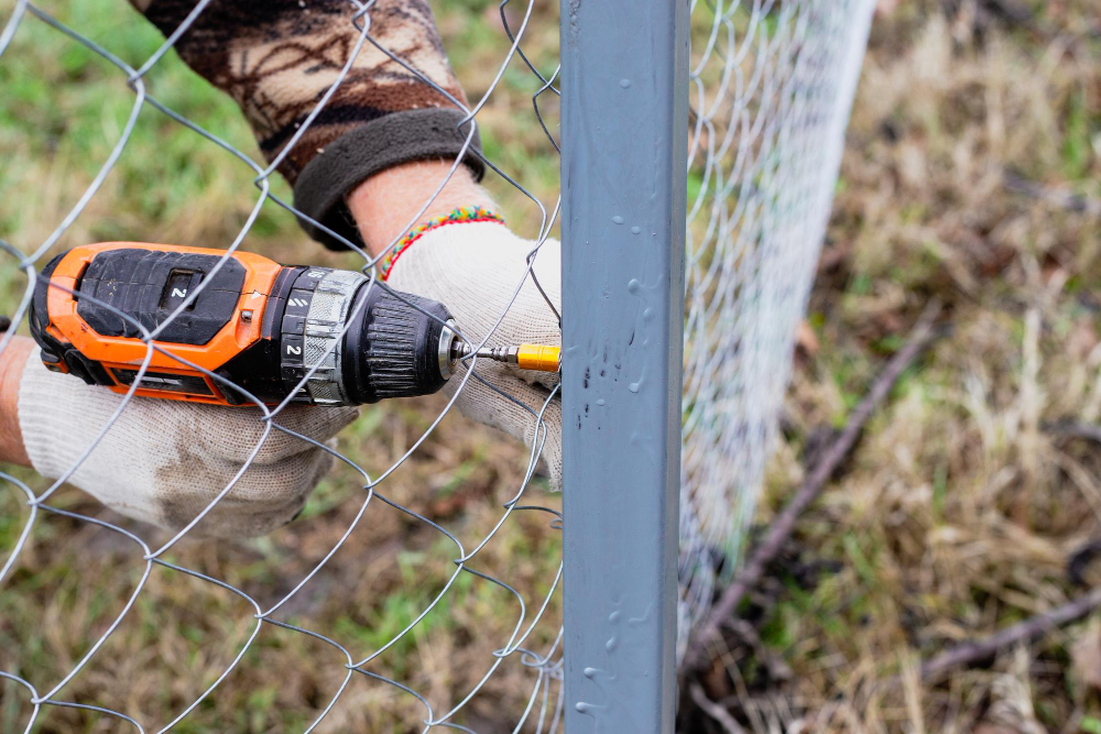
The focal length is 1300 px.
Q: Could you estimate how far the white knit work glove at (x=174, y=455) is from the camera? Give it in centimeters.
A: About 64.6 centimeters.
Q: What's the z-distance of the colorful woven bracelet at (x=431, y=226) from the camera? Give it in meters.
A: About 0.676 meters.
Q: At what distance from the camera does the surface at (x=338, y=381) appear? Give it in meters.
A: About 0.578 meters.
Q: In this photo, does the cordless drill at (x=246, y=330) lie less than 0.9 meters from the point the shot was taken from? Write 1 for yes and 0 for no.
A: 1
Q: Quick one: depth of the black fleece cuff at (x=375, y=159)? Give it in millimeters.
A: About 703 millimeters.
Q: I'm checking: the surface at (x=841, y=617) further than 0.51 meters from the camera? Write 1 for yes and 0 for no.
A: 1
